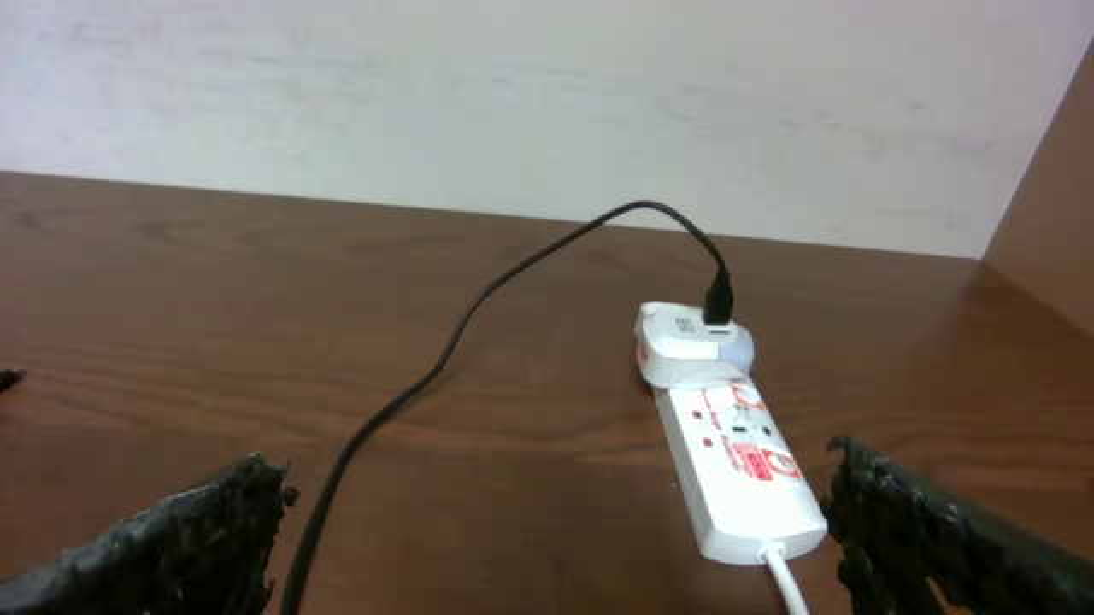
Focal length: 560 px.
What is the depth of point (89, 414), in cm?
31.8
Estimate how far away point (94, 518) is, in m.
0.263
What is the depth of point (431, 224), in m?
0.583
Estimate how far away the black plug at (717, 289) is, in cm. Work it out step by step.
Physical span ≈ 3.5 cm
Opposite edges: (717, 270), (717, 323)
Span in the image = 323 − 270 = 53 px
Distance from the camera = focal length × physical span / span in the image = 560 × 3.5 / 53 = 37.0 cm
